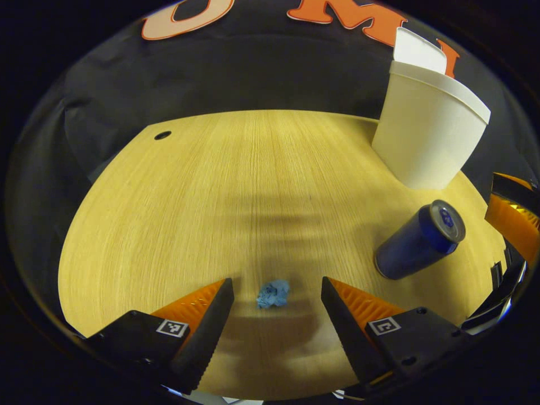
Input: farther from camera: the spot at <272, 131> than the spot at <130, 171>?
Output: yes
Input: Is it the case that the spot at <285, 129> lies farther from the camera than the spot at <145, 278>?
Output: yes
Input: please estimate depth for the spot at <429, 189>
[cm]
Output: 25.9
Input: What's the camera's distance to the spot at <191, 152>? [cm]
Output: 30.0
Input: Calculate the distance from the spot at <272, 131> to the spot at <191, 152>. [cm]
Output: 17.0
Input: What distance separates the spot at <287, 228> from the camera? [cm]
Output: 20.0
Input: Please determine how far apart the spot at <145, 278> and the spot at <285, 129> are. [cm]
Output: 38.8
